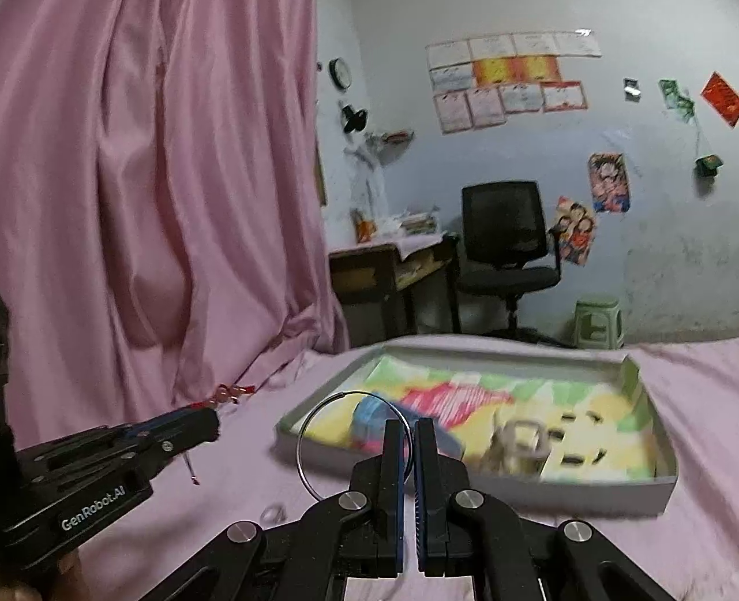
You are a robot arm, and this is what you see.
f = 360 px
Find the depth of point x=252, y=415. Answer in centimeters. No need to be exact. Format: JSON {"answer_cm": 40}
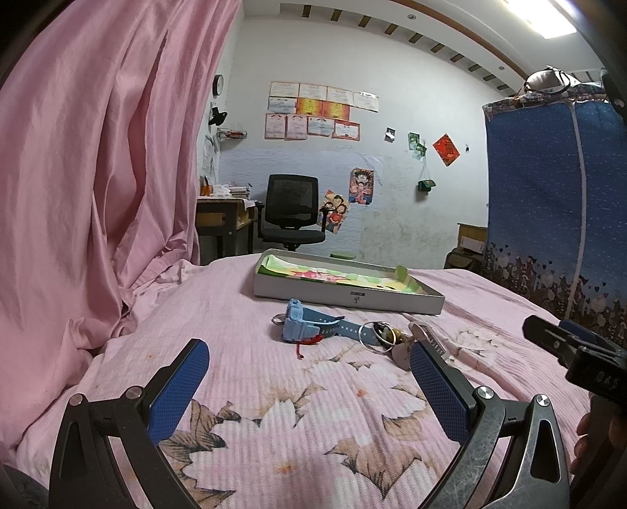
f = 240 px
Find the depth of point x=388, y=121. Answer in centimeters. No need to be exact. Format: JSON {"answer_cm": 206}
